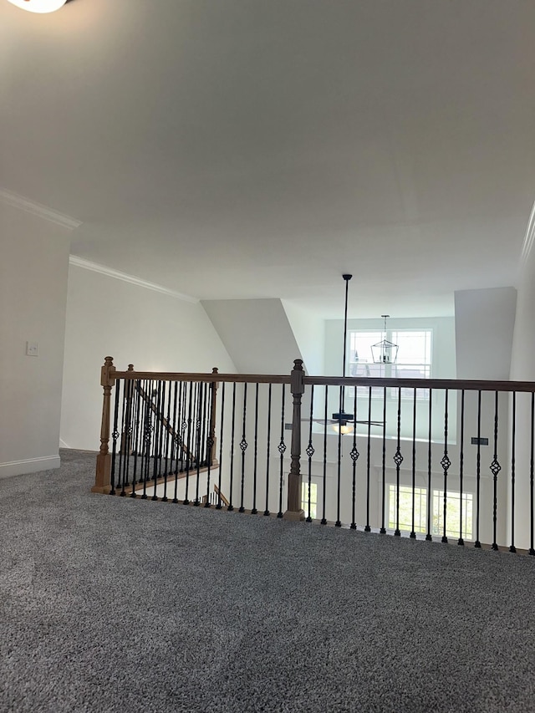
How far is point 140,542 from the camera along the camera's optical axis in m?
2.66

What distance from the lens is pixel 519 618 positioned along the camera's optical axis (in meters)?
1.90

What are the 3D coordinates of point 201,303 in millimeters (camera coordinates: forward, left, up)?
(8742, 1211, 987)

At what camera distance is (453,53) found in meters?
2.06

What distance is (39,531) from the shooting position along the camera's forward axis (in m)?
2.80

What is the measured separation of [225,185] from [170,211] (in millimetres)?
790

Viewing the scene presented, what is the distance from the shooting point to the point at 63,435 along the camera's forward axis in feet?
19.2

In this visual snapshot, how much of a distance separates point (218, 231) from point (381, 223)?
156 cm

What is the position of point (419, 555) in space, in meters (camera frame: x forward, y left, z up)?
(2.57, -0.82, -1.08)

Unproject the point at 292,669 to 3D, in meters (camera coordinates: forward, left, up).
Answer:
(1.52, -0.08, -1.00)

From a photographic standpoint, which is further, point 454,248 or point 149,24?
point 454,248

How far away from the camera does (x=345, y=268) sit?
5.91m

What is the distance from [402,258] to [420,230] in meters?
0.97

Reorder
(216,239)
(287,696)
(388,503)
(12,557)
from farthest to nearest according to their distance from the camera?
(388,503)
(216,239)
(12,557)
(287,696)

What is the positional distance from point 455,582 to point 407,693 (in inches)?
36.8

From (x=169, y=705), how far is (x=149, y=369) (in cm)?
630

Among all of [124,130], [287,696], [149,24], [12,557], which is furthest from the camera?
[124,130]

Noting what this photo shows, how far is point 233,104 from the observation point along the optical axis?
8.30 feet

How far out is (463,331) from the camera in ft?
24.5

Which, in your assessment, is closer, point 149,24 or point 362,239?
point 149,24

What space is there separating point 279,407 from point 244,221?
19.2 feet

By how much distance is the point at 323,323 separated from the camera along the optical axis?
10.5 metres

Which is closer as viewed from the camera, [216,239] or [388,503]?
[216,239]
